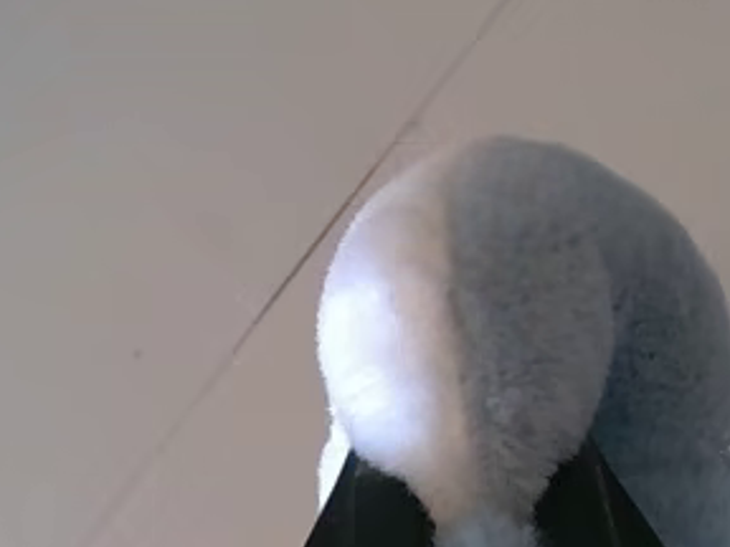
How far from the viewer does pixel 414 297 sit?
10.8cm

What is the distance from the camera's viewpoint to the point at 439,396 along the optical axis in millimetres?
103

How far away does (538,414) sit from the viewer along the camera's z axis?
0.105 metres

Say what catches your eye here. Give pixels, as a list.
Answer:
- grey fuzzy pouch (523, 320)

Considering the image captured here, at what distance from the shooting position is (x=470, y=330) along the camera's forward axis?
10.5 cm

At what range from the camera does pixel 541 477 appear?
0.102m

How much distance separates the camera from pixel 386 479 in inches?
4.11
